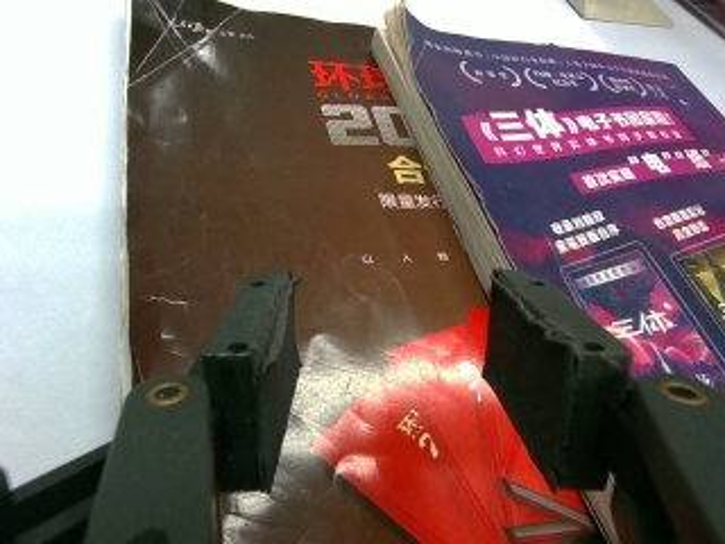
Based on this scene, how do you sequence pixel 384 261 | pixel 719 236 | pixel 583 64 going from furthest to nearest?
pixel 583 64 > pixel 719 236 > pixel 384 261

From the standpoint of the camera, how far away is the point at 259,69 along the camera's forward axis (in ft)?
0.612

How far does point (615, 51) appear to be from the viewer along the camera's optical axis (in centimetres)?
28.8

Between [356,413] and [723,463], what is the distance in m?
0.081

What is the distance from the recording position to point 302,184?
0.523 feet

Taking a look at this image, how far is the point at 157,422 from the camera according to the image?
0.200ft

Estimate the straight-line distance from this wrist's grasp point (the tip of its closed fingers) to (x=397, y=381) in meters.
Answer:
0.027

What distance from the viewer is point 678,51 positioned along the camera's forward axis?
12.36 inches

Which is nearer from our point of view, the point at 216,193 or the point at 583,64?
the point at 216,193

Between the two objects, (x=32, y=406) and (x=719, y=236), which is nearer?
(x=32, y=406)

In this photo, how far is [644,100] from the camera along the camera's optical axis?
223 millimetres

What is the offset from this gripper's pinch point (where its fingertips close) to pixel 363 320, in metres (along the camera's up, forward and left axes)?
(-0.006, 0.023, 0.007)

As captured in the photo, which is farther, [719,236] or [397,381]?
[719,236]

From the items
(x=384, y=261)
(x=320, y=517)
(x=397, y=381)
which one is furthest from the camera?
(x=384, y=261)

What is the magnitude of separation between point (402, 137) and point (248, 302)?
0.120 m

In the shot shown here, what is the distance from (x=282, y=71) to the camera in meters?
0.189

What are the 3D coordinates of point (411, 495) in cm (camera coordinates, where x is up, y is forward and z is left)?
(-5.2, 11.5, -1.1)

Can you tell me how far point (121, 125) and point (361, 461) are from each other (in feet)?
0.419

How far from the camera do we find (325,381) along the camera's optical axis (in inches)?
4.90

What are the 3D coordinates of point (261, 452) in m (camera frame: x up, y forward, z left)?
(-0.026, 0.072, 0.015)

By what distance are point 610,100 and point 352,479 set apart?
0.629 ft

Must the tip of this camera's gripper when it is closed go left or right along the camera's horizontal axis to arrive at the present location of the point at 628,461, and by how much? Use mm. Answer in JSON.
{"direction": "right", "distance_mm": 29}

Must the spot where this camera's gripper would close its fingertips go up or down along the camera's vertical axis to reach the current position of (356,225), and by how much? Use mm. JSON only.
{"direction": "up", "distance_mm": 22}

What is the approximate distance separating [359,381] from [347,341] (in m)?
0.012

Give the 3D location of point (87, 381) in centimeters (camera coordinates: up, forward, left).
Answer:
(-2.6, 11.3, 6.4)

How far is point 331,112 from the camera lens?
18.3 centimetres

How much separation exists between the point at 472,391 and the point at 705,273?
95 mm
